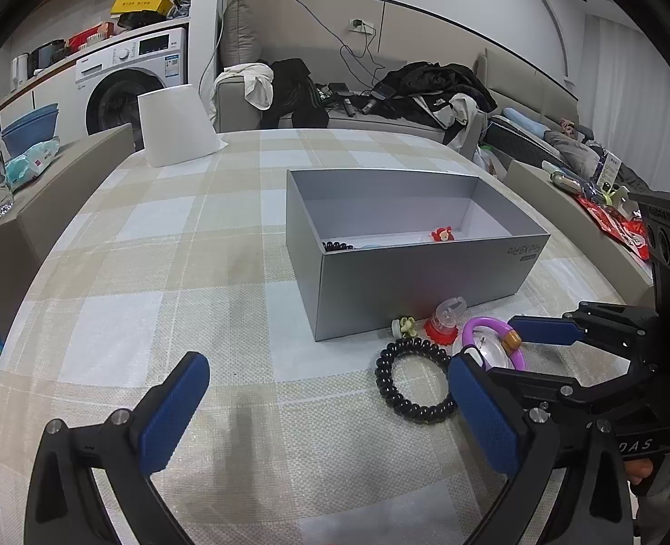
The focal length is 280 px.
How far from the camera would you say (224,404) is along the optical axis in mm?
122

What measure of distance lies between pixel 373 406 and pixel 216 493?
8.9 centimetres

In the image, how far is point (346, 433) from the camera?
0.119 metres

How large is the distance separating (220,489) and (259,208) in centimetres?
23.9

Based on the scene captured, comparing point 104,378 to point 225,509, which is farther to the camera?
point 104,378

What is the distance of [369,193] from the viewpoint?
0.705 ft

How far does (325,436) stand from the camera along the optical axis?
117 millimetres

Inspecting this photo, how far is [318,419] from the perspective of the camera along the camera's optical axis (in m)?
0.124

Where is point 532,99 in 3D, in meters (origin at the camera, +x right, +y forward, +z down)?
(1.854, 1.751, -1.617)

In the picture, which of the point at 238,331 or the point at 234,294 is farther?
the point at 234,294

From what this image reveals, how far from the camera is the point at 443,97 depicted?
3.909 feet

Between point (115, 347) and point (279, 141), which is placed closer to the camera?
point (115, 347)

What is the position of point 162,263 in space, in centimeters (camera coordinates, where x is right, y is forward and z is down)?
(-13.6, 19.1, -0.8)

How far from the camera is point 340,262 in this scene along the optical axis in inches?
4.79

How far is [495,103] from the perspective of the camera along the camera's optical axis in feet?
4.188

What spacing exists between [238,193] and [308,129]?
1.048 feet

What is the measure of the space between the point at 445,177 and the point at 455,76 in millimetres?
1487

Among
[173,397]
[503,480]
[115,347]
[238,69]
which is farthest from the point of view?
[238,69]

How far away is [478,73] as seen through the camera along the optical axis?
1.620 m

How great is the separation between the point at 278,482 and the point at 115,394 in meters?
0.101

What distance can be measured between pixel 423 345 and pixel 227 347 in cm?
11.4

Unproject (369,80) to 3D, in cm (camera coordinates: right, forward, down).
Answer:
(21.7, 142.2, -117.5)

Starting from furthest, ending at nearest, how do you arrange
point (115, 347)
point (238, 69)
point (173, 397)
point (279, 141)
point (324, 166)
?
point (238, 69)
point (279, 141)
point (324, 166)
point (115, 347)
point (173, 397)
